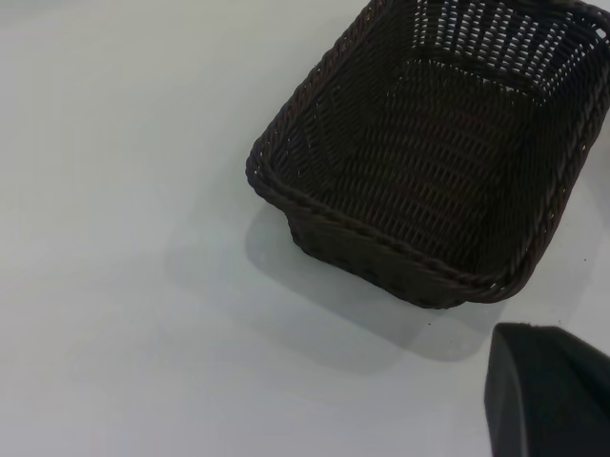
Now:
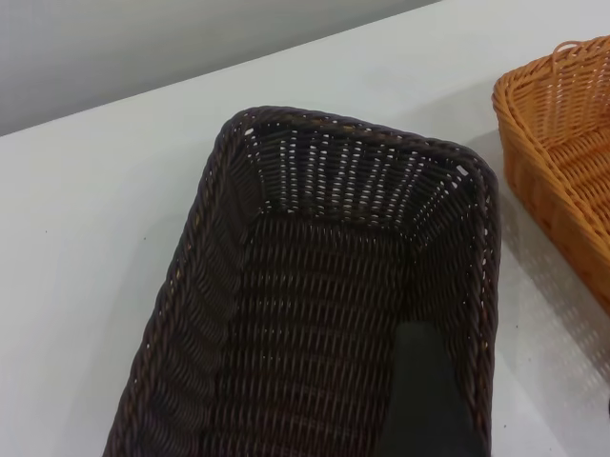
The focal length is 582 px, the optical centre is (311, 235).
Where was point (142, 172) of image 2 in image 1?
[323, 20]
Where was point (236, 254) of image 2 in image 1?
[387, 78]
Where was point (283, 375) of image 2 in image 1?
[404, 169]
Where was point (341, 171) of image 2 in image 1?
[493, 26]
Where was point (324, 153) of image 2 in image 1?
[482, 5]
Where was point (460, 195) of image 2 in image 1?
[596, 56]
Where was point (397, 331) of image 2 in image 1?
[510, 158]
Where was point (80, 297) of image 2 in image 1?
[258, 92]
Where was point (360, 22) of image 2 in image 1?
out of view
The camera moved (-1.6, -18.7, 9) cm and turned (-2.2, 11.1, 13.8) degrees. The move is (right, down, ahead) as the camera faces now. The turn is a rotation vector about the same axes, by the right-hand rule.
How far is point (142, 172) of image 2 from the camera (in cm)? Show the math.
Same point in image 1: (323, 20)
Lens distortion: small
Corrected for the turn = (323, 20) rotated by (2.2, -11.1, -13.8) degrees = (153, 6)
Disparity in y = 6 − 172 = -166 px
Pixels from centre = 6 − 235 = -229 px
Depth = (focal length × move down − pixels from centre × move ahead) / disparity = (582 × (-18.7) − (-229) × 9) / (-166) = (-10883.4 − (-2061)) / (-166) = -8822.4 / (-166) = 53.1 cm
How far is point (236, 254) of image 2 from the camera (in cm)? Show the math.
Same point in image 1: (387, 78)
Lens distortion: small
Corrected for the turn = (387, 78) rotated by (2.2, -11.1, -13.8) degrees = (232, 54)
Disparity in y = 54 − 254 = -200 px
Pixels from centre = 54 − 235 = -181 px
Depth = (focal length × move down − pixels from centre × move ahead) / disparity = (582 × (-18.7) − (-181) × 9) / (-200) = (-10883.4 − (-1629)) / (-200) = -9254.4 / (-200) = 46.3 cm
